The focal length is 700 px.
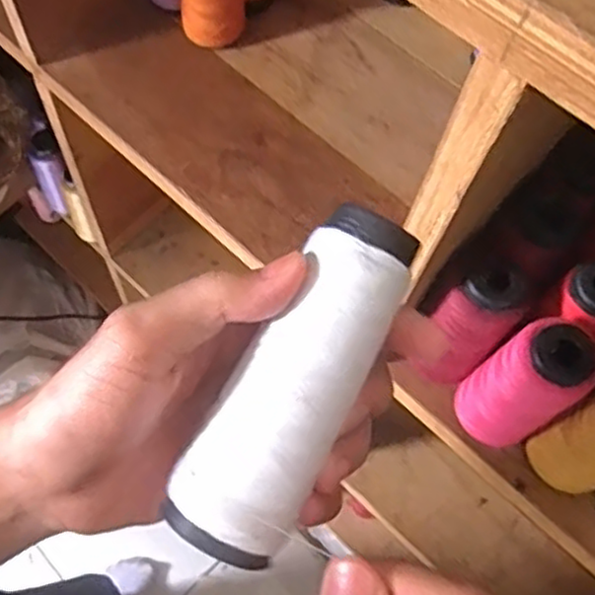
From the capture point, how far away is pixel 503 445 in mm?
432

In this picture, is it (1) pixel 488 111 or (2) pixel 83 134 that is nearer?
(1) pixel 488 111

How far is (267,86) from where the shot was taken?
53.3 centimetres

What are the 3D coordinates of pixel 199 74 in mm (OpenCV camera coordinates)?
(-75, -170, 537)

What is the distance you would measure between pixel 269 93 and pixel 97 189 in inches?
8.96

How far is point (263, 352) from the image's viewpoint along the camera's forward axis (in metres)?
0.215

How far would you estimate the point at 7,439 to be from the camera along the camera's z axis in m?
0.219

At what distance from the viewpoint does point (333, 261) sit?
21.3 centimetres

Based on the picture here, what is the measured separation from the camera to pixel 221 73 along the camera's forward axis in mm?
535

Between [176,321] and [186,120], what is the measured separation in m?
0.348

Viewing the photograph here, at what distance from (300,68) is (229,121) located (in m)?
0.070

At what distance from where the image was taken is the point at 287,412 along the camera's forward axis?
0.207 m

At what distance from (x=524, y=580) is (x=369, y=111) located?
49.0 cm

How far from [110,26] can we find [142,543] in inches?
39.66

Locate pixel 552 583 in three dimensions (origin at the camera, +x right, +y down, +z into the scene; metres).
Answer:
(0.250, 0.283, 0.711)

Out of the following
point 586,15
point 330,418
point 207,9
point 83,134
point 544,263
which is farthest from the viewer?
point 83,134

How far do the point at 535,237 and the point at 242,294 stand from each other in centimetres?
22.7

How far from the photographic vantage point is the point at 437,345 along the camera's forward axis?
233 millimetres

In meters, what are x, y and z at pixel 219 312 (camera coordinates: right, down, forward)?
(-0.023, 0.005, 0.209)

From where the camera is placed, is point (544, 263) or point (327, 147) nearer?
point (544, 263)

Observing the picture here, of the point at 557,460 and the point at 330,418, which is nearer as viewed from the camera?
the point at 330,418

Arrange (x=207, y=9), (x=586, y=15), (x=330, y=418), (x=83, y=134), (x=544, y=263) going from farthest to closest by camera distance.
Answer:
(x=83, y=134) → (x=207, y=9) → (x=544, y=263) → (x=330, y=418) → (x=586, y=15)

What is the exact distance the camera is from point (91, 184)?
0.663 metres
